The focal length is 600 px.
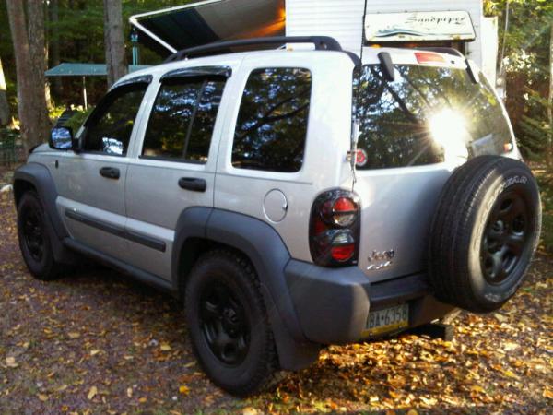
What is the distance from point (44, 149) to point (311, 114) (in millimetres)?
3383

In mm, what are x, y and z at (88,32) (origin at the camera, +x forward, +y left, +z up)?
(31156, 9733, 9064)

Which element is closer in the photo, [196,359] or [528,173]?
[528,173]

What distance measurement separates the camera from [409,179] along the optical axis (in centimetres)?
304

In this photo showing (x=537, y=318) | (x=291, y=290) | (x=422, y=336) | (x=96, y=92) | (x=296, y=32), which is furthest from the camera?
(x=96, y=92)

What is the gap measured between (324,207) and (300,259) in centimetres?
30

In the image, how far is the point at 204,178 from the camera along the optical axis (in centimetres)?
349

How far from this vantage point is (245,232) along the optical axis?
3.11 meters

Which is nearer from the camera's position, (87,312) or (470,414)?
(470,414)

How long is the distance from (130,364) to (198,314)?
0.70 metres

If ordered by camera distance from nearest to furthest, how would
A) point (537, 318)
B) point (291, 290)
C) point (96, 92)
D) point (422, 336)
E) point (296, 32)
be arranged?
point (291, 290)
point (422, 336)
point (537, 318)
point (296, 32)
point (96, 92)

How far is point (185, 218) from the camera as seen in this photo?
356 centimetres

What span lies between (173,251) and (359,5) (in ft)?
31.0

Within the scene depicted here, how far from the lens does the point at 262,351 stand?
3143 mm

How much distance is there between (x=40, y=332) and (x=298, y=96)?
280cm

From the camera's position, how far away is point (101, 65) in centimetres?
2881

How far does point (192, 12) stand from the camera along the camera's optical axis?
12.6m

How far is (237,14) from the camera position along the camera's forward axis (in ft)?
42.4

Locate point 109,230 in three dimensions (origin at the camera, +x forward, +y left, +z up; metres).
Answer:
(4.47, 1.25, -0.17)

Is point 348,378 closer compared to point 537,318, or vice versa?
point 348,378

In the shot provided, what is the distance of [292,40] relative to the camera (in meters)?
3.40

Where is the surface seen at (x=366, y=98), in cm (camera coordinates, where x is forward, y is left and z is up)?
(300, -45, 55)

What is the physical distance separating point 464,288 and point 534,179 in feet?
2.49
